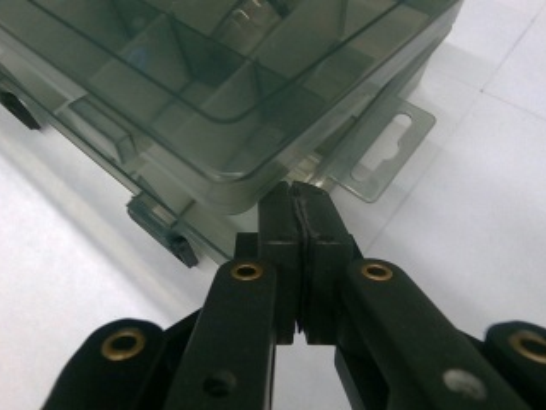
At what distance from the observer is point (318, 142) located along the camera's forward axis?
114 millimetres

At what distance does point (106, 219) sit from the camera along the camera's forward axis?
0.167 m

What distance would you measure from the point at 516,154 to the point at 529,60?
5.3cm

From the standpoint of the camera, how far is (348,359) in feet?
0.237

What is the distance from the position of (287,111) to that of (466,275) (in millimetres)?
94

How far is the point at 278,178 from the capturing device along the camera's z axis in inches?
3.97

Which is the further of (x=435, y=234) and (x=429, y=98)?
(x=429, y=98)

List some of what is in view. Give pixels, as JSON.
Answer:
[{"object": "box", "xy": [198, 84]}]

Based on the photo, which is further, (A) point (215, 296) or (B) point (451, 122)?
(B) point (451, 122)

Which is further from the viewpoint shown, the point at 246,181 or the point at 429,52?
the point at 429,52

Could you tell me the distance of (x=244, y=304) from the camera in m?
0.063

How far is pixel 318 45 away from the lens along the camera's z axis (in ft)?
0.471

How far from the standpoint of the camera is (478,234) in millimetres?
148

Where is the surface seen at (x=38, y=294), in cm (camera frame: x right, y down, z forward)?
(-10.2, 3.9, 15.6)

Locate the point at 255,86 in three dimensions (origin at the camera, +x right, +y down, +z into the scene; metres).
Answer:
(-0.006, -0.040, 0.123)

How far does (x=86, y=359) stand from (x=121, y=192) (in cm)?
12.8

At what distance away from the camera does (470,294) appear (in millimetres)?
140

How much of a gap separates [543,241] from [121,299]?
0.169 metres
